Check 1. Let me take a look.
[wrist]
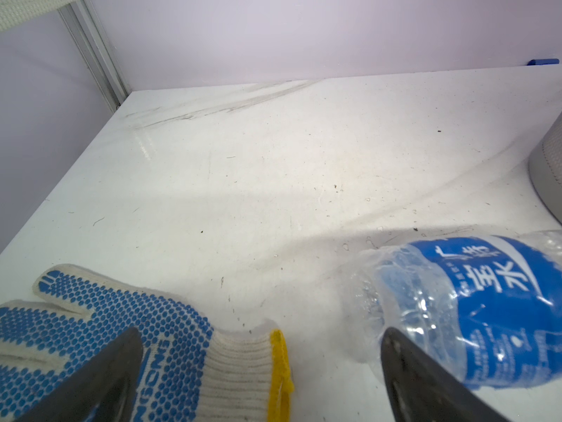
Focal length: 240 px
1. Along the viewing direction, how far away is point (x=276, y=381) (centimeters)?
~12.5 cm.
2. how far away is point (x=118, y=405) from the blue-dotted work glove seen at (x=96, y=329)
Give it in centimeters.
~9.7 cm.
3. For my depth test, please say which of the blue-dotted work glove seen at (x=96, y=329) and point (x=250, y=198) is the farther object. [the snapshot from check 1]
Point (x=250, y=198).
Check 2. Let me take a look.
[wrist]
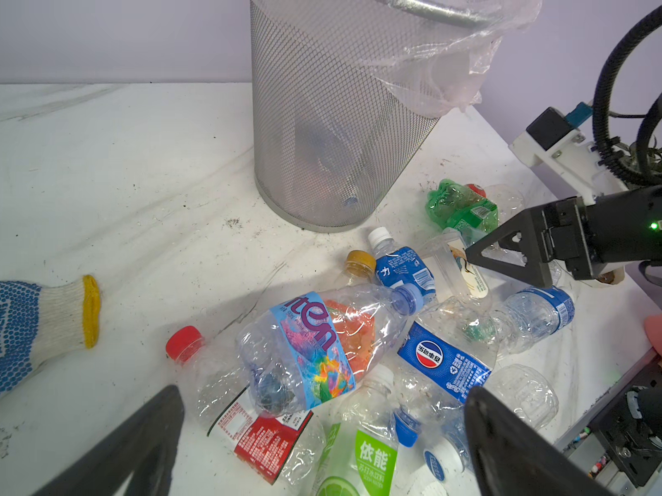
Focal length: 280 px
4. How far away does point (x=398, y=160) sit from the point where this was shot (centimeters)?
~33.0 cm.
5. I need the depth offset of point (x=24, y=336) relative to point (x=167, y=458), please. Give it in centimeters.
~17.6 cm.
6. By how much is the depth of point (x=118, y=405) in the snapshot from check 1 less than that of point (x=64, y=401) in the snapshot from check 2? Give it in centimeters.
17.3 cm.
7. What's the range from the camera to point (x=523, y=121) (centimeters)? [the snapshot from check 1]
~27.9 cm.
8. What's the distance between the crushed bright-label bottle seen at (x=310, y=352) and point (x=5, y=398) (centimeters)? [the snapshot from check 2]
~27.1 cm.
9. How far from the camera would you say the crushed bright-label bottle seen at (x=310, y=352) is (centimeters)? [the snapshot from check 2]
~23.9 cm.
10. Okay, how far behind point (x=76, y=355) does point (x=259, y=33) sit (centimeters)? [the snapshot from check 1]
~21.4 cm.
